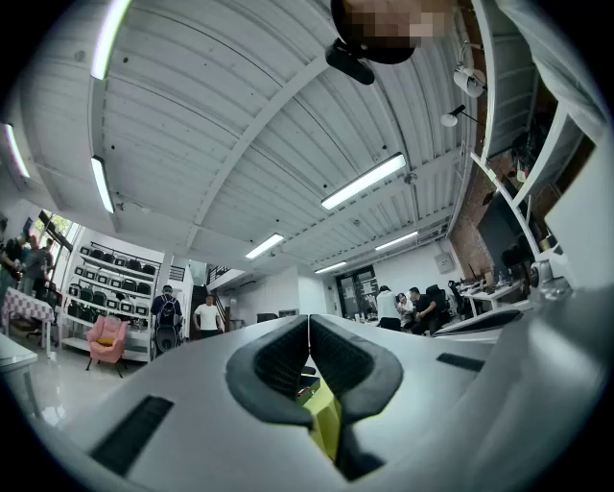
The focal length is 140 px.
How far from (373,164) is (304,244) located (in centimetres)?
247.7

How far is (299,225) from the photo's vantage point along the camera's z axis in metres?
2.958

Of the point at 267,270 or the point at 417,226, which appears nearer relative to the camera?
the point at 417,226

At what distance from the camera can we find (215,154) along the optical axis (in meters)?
1.386

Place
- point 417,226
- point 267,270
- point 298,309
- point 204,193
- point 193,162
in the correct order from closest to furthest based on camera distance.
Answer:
point 193,162
point 204,193
point 417,226
point 298,309
point 267,270

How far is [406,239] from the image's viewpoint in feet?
13.404

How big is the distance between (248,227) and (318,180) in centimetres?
165.8

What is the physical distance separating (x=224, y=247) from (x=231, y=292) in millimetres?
3575

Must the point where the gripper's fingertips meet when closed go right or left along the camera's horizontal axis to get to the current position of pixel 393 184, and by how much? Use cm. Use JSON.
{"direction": "right", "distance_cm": 138.3}

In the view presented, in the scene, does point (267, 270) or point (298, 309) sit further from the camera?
point (267, 270)

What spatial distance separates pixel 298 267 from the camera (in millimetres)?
4814

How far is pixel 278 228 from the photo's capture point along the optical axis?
2.942 m

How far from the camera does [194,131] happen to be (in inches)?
42.07

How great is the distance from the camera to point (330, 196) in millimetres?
1816

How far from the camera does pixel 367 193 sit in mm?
2321

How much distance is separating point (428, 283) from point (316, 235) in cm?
435.4

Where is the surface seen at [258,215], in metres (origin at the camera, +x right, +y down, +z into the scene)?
(-0.912, -0.535, 2.520)

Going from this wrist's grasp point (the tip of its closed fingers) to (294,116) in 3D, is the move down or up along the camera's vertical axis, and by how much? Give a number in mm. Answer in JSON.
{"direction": "up", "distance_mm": 1362}

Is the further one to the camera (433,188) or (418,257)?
(418,257)

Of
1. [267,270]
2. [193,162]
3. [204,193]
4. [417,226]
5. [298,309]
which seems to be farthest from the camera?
[267,270]

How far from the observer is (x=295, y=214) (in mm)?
2632

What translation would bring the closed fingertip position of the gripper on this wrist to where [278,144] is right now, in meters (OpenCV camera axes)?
(-0.354, -1.207, 1.341)

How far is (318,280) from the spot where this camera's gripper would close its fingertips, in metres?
5.415

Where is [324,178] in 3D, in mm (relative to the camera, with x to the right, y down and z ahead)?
(228, -964, 1969)

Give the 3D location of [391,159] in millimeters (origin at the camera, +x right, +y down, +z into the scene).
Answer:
(917, -954, 1338)

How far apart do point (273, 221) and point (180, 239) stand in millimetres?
2354

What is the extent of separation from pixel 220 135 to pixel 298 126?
86.1 cm
